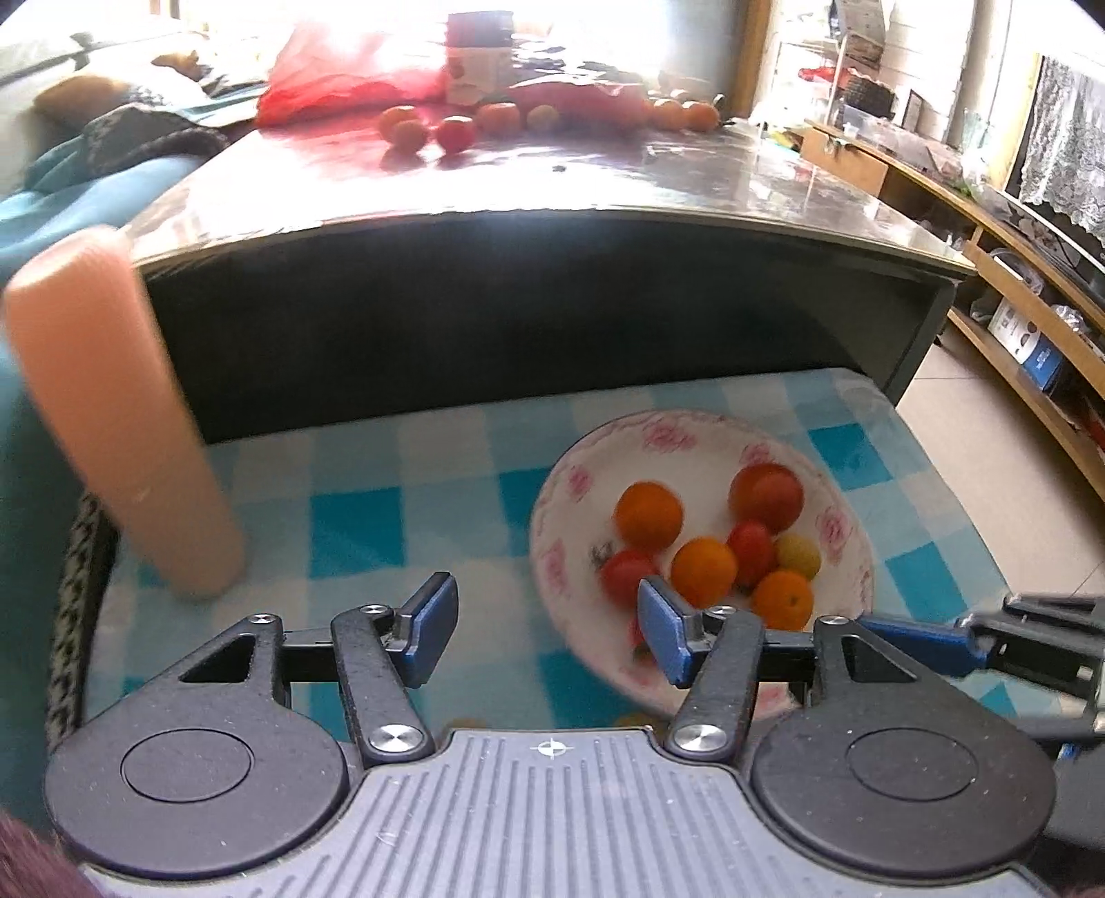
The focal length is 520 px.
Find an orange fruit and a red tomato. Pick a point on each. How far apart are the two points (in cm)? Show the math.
Orange fruit: at (780, 597), depth ≈ 22.6 cm
Red tomato: at (619, 581), depth ≈ 23.4 cm
Offset across the image ≈ 7.9 cm
Depth offset = 23.4 - 22.6 = 0.8 cm
Distance = √(offset across the image² + depth offset²) = √(7.9² + 0.8²) = 7.9 cm
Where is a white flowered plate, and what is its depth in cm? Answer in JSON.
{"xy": [684, 450], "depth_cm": 30.3}
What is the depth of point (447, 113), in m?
0.460
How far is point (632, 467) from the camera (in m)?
0.294
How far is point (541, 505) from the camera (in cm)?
25.2
